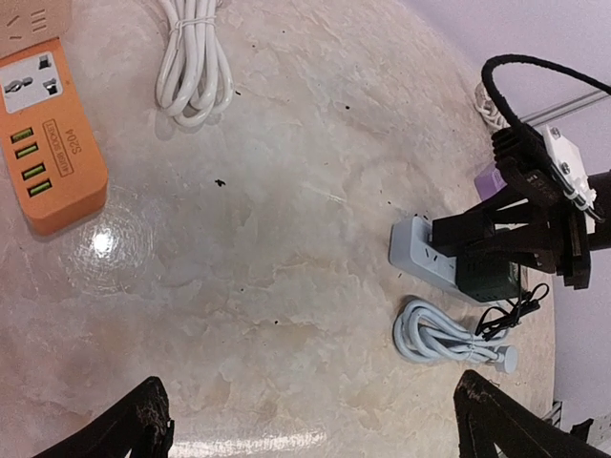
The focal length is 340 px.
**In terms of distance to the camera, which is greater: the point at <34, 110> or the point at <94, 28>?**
point at <94, 28>

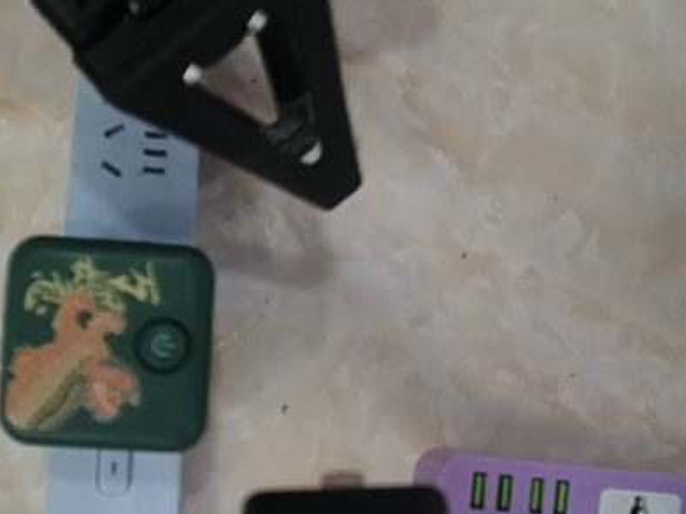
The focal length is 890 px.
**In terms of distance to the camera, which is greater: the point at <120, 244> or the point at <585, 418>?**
point at <585, 418>

